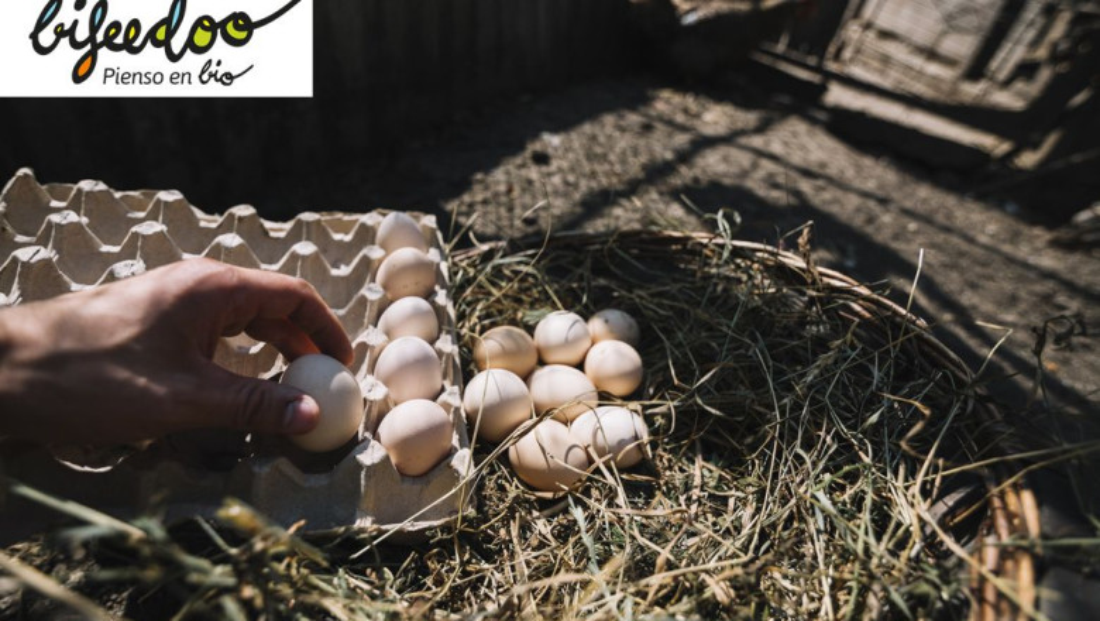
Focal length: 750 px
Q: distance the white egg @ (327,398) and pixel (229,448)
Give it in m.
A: 0.071 metres
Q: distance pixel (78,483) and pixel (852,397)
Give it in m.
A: 0.444 metres
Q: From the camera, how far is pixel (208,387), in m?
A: 0.350 metres
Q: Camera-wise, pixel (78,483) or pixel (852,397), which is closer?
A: pixel (78,483)
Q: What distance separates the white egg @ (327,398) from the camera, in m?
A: 0.394 metres
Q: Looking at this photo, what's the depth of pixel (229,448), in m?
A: 0.415 metres
